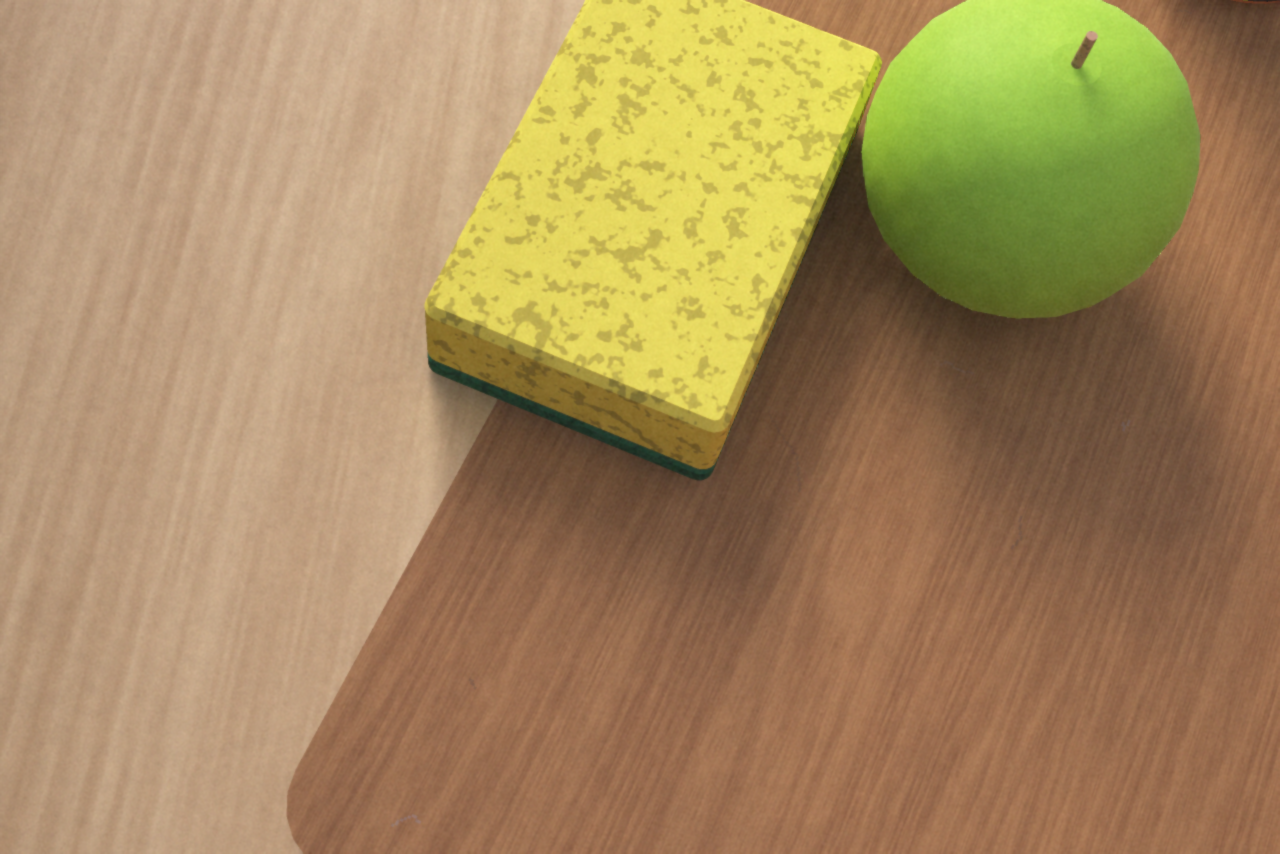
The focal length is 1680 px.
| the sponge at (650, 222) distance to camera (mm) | 387 |
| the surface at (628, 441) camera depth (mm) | 393 |
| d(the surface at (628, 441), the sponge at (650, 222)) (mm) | 51 |
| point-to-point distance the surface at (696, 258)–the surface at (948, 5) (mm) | 129 |
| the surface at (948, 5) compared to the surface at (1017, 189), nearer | surface at (1017, 189) |
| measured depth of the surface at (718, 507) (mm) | 394 |
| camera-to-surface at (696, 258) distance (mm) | 384 |
